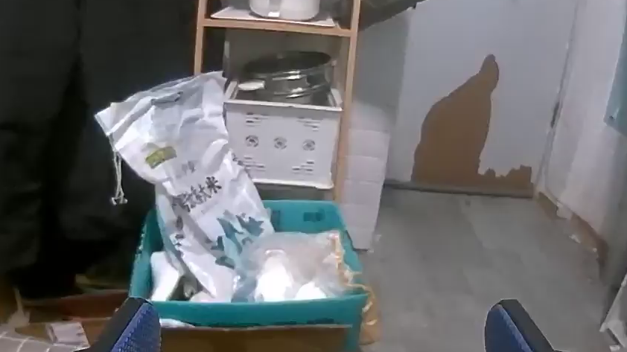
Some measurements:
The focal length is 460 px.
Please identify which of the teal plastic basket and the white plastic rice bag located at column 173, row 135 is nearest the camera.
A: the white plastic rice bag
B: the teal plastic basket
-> A
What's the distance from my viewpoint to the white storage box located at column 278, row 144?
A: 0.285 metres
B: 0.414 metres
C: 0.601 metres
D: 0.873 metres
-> D
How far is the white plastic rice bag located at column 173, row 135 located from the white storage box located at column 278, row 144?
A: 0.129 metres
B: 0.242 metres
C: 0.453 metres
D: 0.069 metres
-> B
